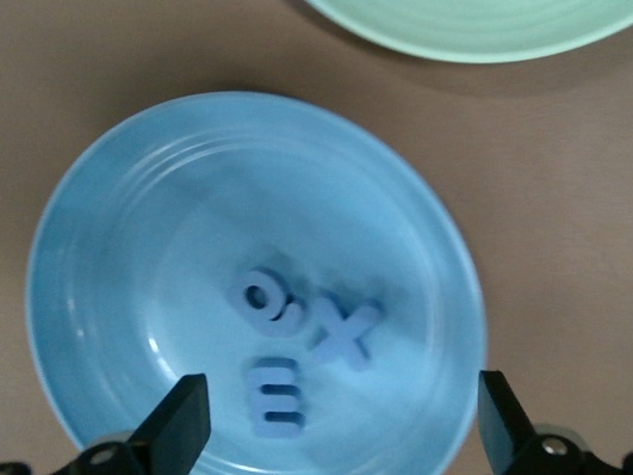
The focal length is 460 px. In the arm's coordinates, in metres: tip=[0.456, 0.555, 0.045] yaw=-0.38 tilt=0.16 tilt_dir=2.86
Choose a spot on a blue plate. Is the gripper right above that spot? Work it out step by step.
Blue plate: pixel (122, 222)
Where the gripper would land: (365, 330)
Offset right in the image: about -0.114 m
Offset up in the image: about 0.048 m
Image right, in the arm's axes = (cos(yaw), sin(yaw)) = (cos(-0.38), sin(-0.38)) = (0.929, -0.371)
Image up, in the arm's axes = (-sin(yaw), cos(yaw)) = (0.371, 0.929)
Move = offset right * image right + offset up * image up = -0.114 * (0.929, -0.371) + 0.048 * (0.371, 0.929) = (-0.088, 0.087) m
New position = tip + move = (0.456, 0.555) + (-0.088, 0.087) = (0.368, 0.642) m
Length of the move = sqrt((-0.088)^2 + 0.087^2) = 0.124 m
Lined up (within 0.02 m)? 0.124 >= 0.02, so no
